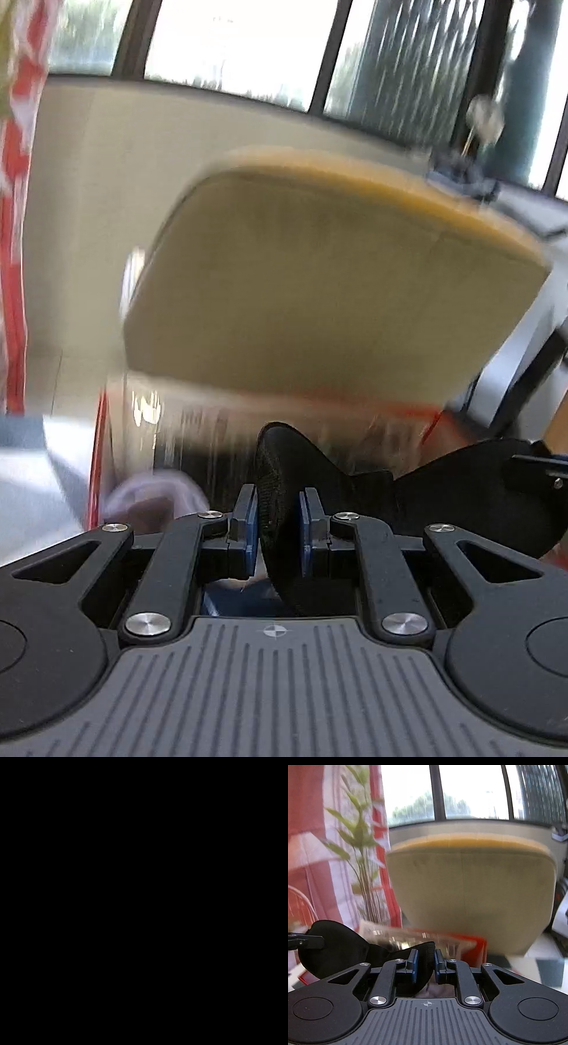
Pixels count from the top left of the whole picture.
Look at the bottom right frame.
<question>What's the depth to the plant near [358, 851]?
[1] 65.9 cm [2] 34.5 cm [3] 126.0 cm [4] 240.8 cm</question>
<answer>[1]</answer>
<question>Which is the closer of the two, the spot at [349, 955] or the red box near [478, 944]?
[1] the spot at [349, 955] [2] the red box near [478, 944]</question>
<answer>[1]</answer>
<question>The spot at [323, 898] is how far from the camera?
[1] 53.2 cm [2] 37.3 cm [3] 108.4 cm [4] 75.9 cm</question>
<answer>[1]</answer>
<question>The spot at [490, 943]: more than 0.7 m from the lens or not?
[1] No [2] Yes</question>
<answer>[1]</answer>
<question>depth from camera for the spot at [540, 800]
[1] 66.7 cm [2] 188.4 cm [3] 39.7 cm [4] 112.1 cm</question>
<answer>[4]</answer>
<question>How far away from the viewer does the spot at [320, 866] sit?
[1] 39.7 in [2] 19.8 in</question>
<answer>[2]</answer>
